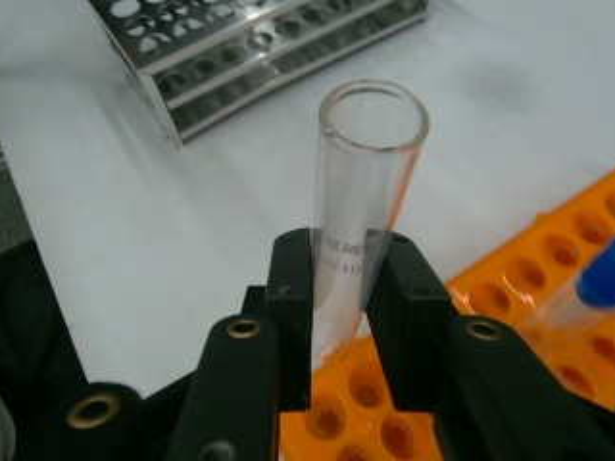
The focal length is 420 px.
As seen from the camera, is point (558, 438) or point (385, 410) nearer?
point (558, 438)

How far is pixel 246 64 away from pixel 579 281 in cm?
24.1

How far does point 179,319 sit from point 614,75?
0.361m

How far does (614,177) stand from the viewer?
0.220m

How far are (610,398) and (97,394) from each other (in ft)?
0.626

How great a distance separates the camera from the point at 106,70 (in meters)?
0.353

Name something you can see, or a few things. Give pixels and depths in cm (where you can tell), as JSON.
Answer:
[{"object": "orange rack", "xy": [567, 350], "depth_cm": 17.8}, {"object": "clear open-topped glass tube", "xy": [364, 183]}, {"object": "blue-capped tube", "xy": [608, 279], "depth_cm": 11.4}]

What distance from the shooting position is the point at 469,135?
0.300m

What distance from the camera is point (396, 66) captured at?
338 mm

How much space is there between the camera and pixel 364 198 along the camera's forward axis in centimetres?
7.0

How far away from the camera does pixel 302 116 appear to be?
12.44 inches

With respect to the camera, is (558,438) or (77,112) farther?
(77,112)

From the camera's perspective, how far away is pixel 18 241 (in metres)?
1.080

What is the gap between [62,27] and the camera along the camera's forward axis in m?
0.384

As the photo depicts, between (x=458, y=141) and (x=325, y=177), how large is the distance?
0.255 m

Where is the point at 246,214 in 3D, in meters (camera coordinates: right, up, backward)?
(-0.040, 0.011, -0.276)

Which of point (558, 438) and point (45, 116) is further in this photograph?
point (45, 116)

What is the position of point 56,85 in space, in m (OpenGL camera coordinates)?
(-0.213, 0.123, -0.346)
